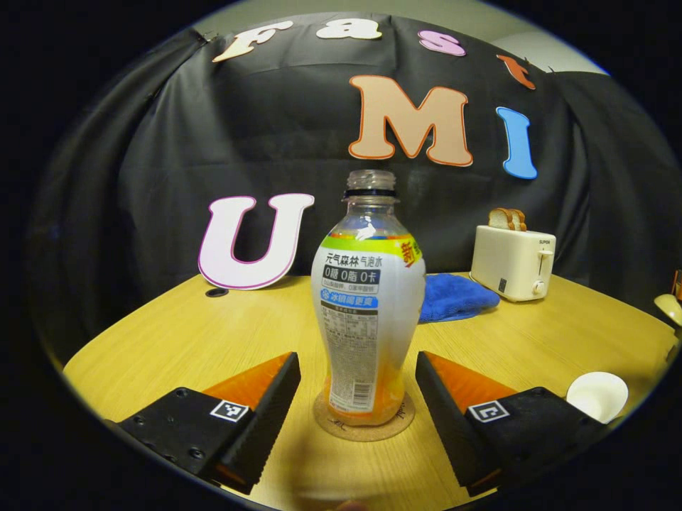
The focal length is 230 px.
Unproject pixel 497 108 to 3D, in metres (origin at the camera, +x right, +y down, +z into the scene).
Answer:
(0.485, -0.546, 0.447)

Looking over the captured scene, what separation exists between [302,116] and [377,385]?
63.5cm

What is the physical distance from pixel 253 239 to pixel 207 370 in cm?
41.8

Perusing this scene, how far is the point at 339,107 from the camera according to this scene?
1.587 ft

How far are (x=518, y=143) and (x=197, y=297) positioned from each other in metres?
0.98

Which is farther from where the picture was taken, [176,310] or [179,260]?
[179,260]

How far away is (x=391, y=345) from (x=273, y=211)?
523 millimetres

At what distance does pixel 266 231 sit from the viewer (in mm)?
555

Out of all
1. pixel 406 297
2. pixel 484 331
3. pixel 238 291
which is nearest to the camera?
pixel 406 297

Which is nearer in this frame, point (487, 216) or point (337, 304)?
point (337, 304)

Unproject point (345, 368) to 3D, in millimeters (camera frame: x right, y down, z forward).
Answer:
(1, 64, 101)

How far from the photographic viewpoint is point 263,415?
72 mm

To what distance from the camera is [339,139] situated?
20.03 inches

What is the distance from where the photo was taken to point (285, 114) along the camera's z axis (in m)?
0.48

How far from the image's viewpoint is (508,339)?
22.2 cm

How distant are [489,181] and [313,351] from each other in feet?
2.16

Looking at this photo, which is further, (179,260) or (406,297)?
(179,260)

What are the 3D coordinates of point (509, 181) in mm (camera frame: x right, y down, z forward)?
(496, -259, 510)

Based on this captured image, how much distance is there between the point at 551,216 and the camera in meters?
0.48

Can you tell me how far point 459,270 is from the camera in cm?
60.3

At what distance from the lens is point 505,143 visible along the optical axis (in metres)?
0.48

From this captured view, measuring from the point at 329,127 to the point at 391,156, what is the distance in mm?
183

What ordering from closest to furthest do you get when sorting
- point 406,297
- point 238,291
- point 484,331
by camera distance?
point 406,297 → point 484,331 → point 238,291
